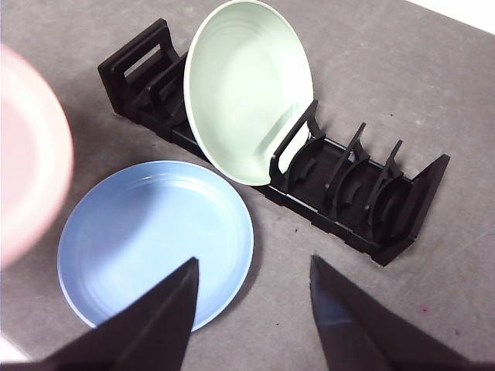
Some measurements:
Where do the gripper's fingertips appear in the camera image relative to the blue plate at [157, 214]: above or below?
Below
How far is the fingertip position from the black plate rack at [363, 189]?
33.9 cm
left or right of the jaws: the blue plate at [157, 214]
Left
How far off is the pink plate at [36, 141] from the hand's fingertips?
28.0 cm
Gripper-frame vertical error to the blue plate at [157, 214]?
Down: 10.6 cm
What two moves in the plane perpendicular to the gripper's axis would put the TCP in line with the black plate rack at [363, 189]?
Right: 13.6 cm and down: 9.1 cm
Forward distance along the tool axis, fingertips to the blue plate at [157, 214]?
25.9 cm
